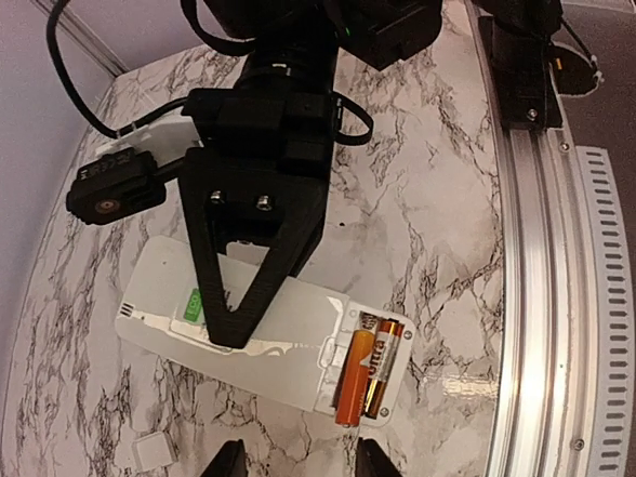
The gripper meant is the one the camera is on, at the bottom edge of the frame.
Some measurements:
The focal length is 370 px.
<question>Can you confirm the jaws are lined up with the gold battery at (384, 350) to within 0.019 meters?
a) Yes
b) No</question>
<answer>b</answer>
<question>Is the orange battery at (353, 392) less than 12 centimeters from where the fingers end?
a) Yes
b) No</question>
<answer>a</answer>
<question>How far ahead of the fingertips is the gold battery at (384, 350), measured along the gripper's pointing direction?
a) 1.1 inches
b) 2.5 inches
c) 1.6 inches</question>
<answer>b</answer>
